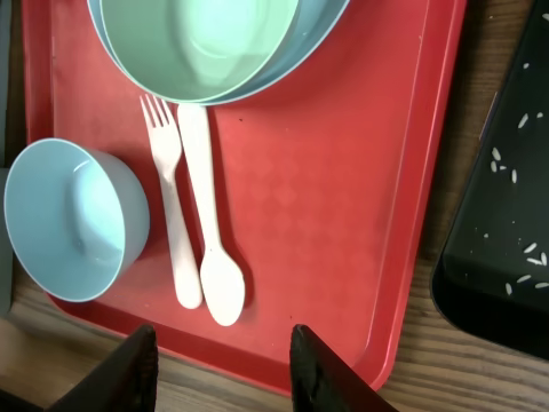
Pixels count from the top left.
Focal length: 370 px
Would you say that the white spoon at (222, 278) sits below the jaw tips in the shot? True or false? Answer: false
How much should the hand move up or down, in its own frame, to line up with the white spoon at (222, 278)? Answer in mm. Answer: 84 mm down
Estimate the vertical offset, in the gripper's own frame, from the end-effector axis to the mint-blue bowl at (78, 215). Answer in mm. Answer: 69 mm down
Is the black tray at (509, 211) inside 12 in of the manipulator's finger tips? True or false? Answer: true
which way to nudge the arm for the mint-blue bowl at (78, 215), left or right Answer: left
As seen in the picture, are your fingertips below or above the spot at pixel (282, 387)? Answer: above
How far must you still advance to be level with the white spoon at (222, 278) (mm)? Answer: about 144 mm
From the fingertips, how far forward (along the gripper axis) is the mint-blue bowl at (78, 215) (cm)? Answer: about 21 cm
